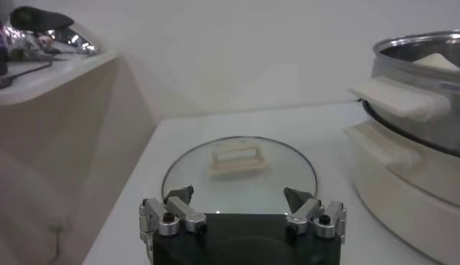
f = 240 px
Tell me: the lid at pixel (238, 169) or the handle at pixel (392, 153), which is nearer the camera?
the handle

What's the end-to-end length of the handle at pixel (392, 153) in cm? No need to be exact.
8 centimetres

